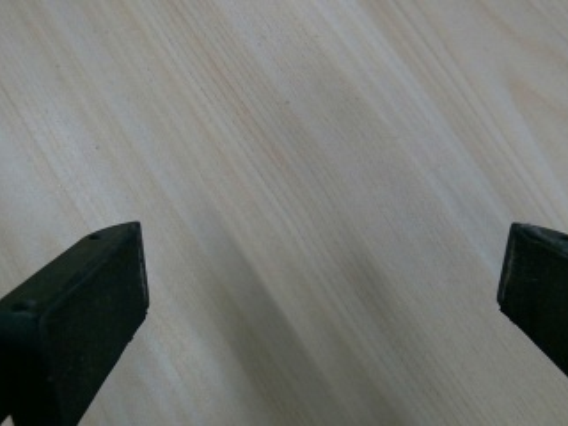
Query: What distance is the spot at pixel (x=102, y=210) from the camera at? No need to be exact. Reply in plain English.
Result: The z-distance from the camera to the spot at pixel (x=102, y=210) is 14 cm.
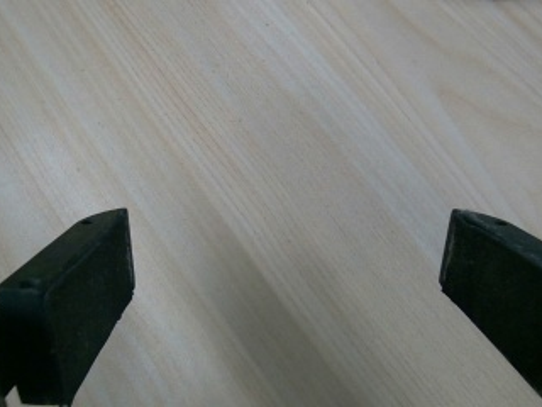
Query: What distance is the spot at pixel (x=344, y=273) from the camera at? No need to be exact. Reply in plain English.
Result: The z-distance from the camera to the spot at pixel (x=344, y=273) is 15 cm.
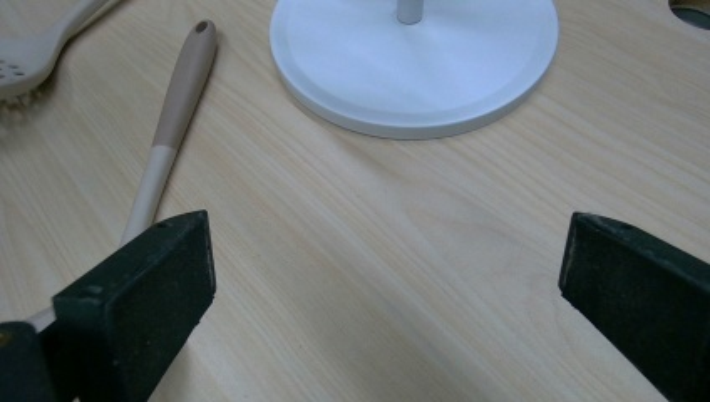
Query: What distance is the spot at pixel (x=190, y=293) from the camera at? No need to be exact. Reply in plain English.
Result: The z-distance from the camera to the spot at pixel (x=190, y=293) is 8 cm.
